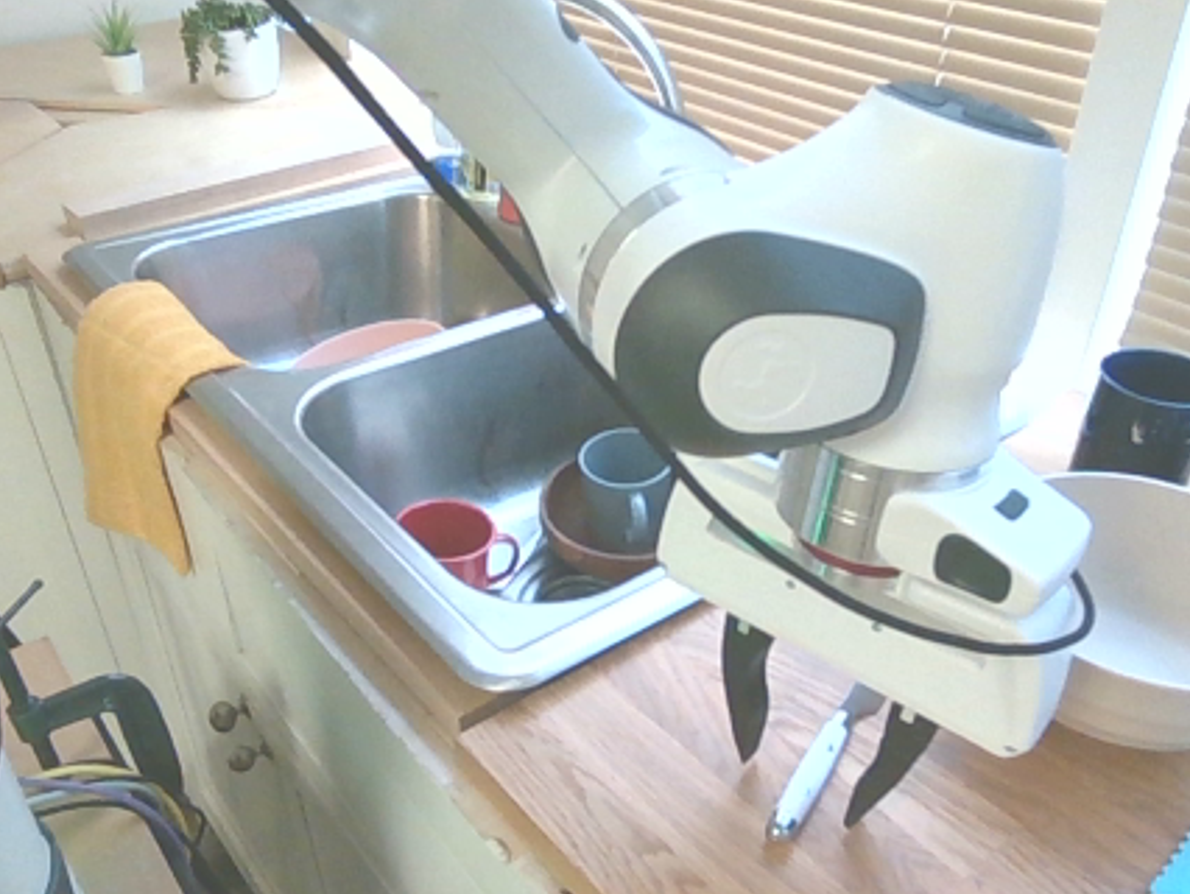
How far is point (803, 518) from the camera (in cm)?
46.2
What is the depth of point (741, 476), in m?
0.509
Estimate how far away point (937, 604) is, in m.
0.456
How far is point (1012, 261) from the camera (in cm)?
38.4
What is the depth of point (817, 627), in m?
0.510
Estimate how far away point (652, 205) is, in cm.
38.6
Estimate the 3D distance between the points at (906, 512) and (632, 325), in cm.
14.0
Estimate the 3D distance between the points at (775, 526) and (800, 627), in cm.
5.1
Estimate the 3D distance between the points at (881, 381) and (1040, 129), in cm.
9.9
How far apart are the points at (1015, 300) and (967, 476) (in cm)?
7.3
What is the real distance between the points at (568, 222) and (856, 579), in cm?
19.8
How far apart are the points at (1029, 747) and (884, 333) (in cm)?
19.8
